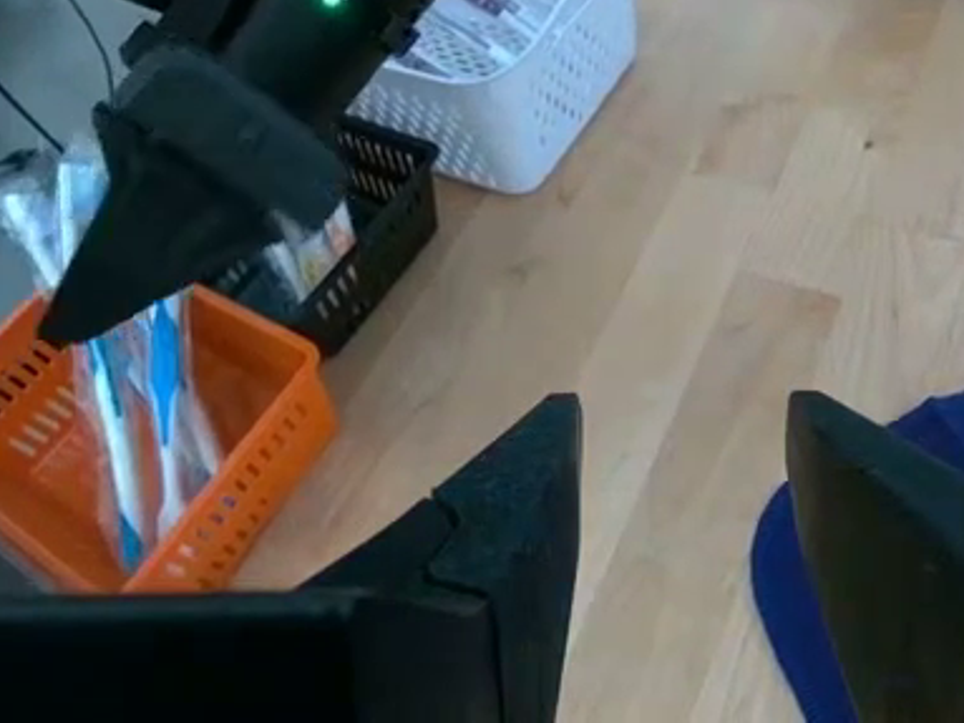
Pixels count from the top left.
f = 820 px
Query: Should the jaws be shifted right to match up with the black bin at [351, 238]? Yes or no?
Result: No
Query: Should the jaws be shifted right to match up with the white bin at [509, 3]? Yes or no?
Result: No
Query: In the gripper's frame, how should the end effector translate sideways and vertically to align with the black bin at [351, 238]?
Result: Left by 5 inches, down by 2 inches
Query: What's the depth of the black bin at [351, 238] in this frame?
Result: 15 inches
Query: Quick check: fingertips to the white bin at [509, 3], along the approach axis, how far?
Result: 15 inches
